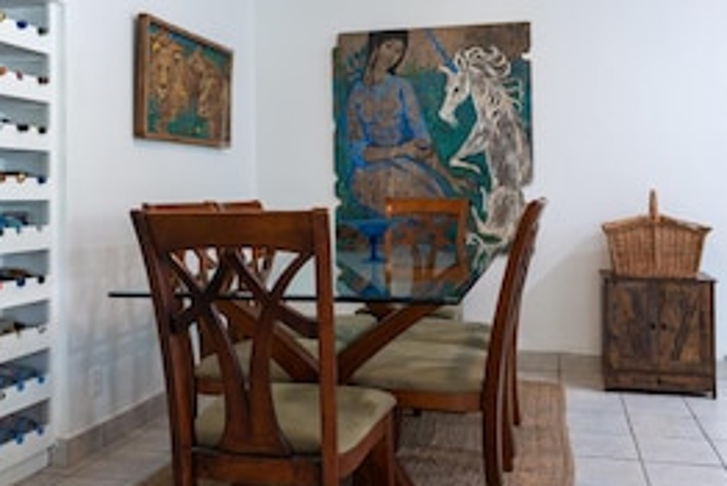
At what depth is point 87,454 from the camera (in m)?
2.88

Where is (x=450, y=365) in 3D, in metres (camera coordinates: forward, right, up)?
(2.30, 0.28, -0.37)

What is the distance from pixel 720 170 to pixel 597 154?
657 mm

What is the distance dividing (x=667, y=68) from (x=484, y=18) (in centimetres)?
108

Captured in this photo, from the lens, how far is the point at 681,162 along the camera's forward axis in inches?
153

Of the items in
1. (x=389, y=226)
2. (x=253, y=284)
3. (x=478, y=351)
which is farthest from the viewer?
(x=389, y=226)

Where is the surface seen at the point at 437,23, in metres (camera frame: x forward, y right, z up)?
(4.11, 0.45, 1.35)

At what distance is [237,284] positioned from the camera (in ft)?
5.87

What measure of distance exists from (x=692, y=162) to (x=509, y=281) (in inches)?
89.4

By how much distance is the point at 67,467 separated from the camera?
2764 mm

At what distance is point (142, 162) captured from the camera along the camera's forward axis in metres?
3.17

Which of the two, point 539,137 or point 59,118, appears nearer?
point 59,118

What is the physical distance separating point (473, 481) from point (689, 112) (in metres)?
2.49

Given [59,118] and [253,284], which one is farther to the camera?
[59,118]

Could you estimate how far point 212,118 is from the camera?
12.4ft

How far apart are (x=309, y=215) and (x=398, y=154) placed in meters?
2.74

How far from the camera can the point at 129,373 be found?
3161 millimetres

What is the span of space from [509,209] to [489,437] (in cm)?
207

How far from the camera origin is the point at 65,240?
2699 millimetres

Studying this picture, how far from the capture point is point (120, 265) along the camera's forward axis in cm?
303

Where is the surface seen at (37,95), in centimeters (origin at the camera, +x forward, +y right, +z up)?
(255, -121, 56)

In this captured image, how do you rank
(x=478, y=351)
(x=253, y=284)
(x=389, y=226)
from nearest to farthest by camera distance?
1. (x=253, y=284)
2. (x=478, y=351)
3. (x=389, y=226)
